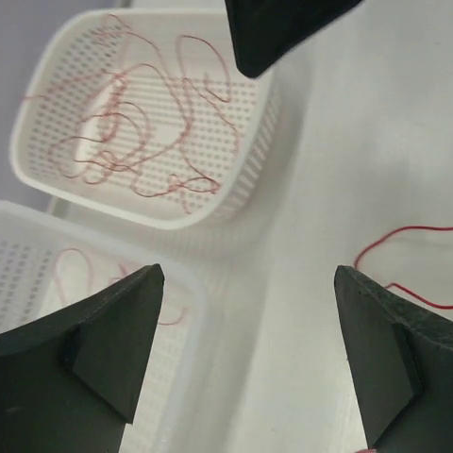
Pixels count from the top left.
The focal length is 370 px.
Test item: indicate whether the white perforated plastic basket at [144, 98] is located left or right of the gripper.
left
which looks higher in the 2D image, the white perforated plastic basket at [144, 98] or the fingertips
the white perforated plastic basket at [144, 98]
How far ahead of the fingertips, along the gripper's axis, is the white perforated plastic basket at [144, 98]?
38.7 cm
